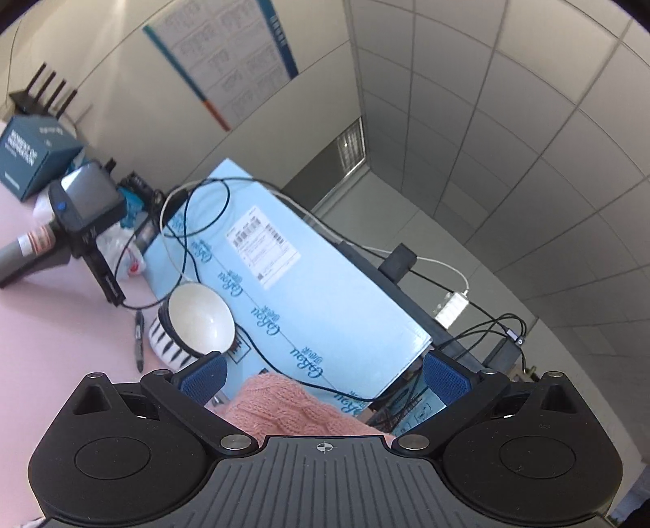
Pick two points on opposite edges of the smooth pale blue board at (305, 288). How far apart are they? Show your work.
Physical size ≈ 18.6 cm
Edges: (256, 344), (338, 252)
Apparent size = √((338 - 256)² + (344 - 252)²) = 123 px
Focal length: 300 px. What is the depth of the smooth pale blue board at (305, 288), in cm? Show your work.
Distance = focal length · physical size / apparent size = 300 · 18.6 / 123 = 45.4 cm
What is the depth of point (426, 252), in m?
4.175
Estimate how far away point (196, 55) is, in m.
1.388
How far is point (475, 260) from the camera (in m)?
4.012
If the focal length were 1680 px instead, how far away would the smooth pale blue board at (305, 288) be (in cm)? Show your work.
Distance = focal length · physical size / apparent size = 1680 · 18.6 / 123 = 254.0 cm
